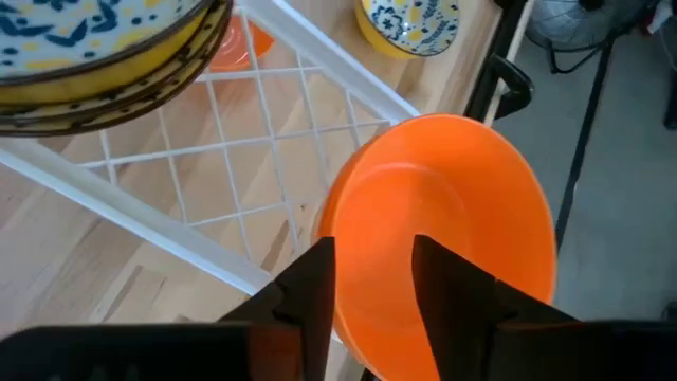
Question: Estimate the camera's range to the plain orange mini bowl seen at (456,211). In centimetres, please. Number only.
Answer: 18.6

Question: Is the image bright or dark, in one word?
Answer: Bright

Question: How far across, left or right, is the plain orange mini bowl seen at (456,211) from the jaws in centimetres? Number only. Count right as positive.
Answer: +4.9

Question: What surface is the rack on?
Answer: The rack is on a light wooden surface.

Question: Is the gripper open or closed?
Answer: The gripper is open, with a gap between its fingers.

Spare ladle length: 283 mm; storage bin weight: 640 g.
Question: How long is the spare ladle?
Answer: The spare ladle is 283 mm long.

